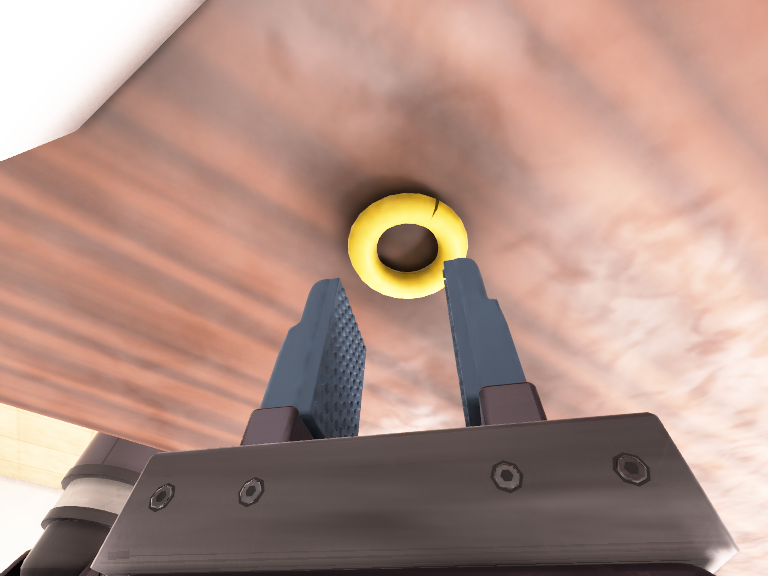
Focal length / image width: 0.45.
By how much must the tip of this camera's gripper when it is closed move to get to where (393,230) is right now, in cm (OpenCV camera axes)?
(-0.1, -3.6, 4.5)

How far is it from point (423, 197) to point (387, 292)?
0.171ft

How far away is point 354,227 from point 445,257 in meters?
0.045

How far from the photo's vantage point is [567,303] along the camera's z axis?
20.0cm

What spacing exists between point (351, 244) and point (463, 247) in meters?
0.052

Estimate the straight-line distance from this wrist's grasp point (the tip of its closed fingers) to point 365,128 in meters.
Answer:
0.076

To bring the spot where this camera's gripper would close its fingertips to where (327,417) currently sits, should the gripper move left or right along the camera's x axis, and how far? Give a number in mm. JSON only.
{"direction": "left", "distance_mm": 21}

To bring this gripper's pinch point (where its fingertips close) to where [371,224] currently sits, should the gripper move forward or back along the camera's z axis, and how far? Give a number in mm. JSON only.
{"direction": "forward", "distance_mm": 29}

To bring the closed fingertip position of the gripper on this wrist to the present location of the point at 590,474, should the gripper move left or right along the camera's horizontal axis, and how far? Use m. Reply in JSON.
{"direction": "right", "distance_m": 0.025}

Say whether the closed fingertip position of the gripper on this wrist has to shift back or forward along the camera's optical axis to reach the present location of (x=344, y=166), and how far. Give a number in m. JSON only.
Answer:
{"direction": "forward", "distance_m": 0.026}

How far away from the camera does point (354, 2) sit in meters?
0.122

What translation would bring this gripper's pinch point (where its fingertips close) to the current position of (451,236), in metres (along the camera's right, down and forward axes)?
(0.024, -0.031, 0.030)

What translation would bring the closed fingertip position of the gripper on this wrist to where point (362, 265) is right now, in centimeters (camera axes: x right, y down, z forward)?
(-1.6, -1.9, 4.2)

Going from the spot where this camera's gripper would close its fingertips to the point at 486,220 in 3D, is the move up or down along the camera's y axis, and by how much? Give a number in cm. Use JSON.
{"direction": "up", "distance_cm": 4.0}

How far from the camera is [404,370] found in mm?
242

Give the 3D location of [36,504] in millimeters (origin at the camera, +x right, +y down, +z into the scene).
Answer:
(-2452, 1527, 2538)

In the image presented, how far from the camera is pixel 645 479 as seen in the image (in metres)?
0.052

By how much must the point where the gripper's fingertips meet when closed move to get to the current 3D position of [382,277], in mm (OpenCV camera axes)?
(-7, -13, 48)

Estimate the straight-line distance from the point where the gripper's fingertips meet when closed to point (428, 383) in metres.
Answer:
0.135

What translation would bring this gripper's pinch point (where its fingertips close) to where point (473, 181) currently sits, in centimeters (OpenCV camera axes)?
(3.4, -5.5, 2.8)
